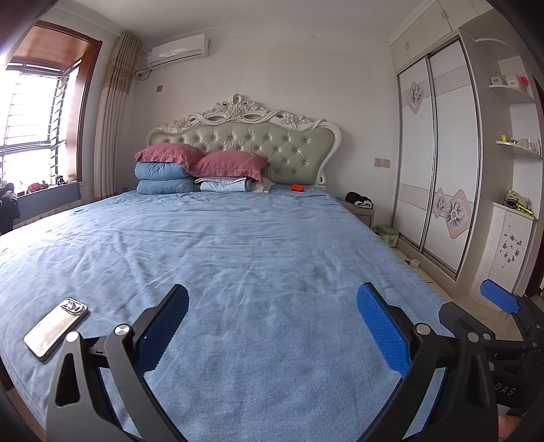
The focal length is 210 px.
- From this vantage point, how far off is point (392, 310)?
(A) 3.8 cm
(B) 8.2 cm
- B
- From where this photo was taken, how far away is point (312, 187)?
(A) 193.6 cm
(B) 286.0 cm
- A
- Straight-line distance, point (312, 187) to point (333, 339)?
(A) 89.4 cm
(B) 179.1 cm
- B
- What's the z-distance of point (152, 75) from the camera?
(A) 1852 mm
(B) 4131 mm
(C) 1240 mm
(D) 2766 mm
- A
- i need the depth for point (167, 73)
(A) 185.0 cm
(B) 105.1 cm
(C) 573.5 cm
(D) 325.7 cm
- A
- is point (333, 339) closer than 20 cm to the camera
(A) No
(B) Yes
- A
